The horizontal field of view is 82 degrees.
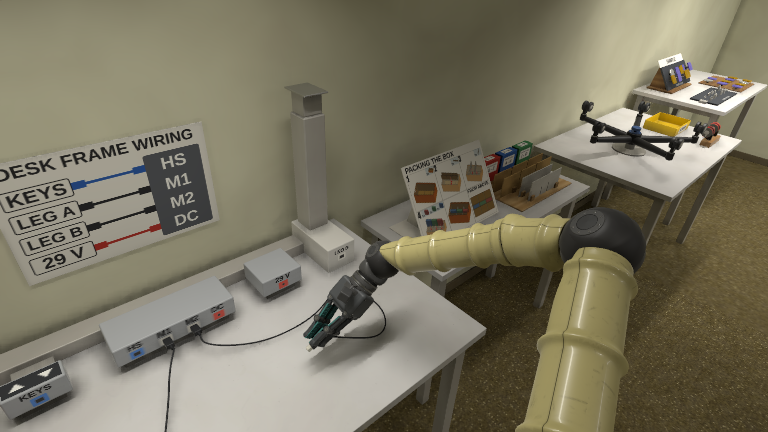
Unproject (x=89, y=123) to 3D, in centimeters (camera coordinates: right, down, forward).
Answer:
(-64.6, -20.3, 97.4)

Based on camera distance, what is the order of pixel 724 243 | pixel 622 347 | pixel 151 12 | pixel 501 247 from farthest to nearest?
pixel 724 243 > pixel 151 12 > pixel 501 247 > pixel 622 347

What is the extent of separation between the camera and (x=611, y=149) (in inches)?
94.10

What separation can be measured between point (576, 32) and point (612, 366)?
2.14m

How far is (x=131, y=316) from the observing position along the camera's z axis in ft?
3.44

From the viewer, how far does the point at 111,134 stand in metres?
1.01

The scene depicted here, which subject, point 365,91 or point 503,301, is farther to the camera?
point 503,301

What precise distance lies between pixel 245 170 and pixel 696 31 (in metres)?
3.77

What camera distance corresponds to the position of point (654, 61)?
3.11 metres

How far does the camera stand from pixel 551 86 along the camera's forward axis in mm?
2280

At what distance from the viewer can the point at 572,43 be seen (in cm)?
223.6

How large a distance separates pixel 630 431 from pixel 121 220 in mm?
1997

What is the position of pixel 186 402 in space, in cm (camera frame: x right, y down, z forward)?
(-42.3, 40.0, 95.1)

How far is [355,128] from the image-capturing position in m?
1.50

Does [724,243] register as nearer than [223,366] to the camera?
No

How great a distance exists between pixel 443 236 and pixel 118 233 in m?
0.82

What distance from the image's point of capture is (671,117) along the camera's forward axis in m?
2.76

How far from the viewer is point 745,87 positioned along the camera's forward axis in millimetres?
3152

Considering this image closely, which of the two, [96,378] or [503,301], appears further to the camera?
[503,301]

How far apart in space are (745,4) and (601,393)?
4903 millimetres

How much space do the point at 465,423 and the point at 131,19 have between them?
1758mm

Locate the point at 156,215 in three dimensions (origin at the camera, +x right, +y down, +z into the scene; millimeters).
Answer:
(-595, -1, 1161)

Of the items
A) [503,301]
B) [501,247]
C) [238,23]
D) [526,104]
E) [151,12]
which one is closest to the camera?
[501,247]
